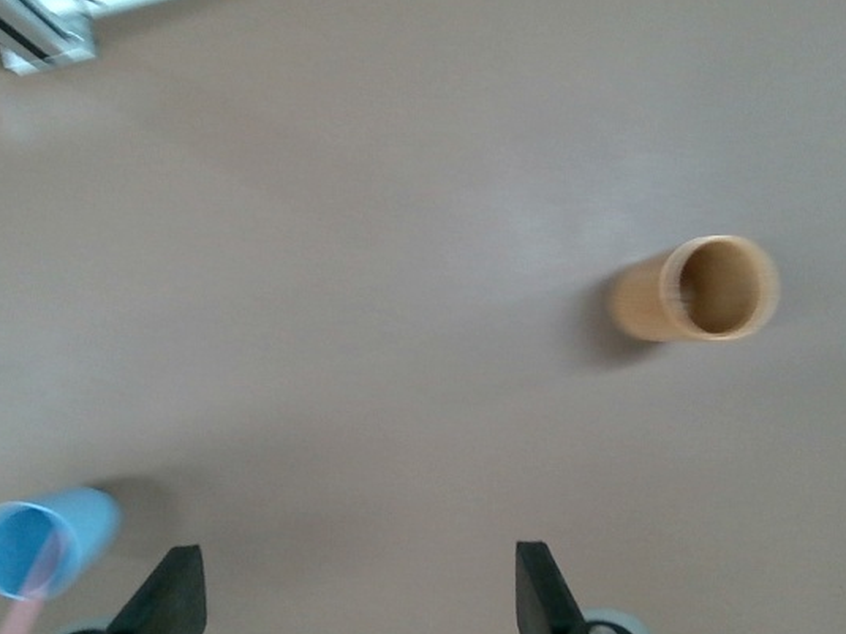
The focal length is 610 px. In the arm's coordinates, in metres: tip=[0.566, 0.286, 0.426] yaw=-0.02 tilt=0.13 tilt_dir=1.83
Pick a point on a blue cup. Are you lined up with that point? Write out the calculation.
Blue cup: at (65, 549)
Going straight down, the gripper lands at: (401, 402)
Offset right in the image: about -0.271 m
Offset up in the image: about -0.106 m
Image right, in the arm's axes = (cos(yaw), sin(yaw)) = (cos(-0.02), sin(-0.02)) = (1.000, -0.020)
Image up, in the arm's axes = (-sin(yaw), cos(yaw)) = (0.020, 1.000)
Move = offset right * image right + offset up * image up = -0.271 * (1.000, -0.020) + (-0.106) * (0.020, 1.000) = (-0.273, -0.101) m
New position = tip + move = (0.566, 0.286) + (-0.273, -0.101) = (0.293, 0.185) m
Distance to move = sqrt((-0.273)^2 + (-0.101)^2) = 0.291 m
Lined up (within 0.02 m)? 0.291 >= 0.02, so no
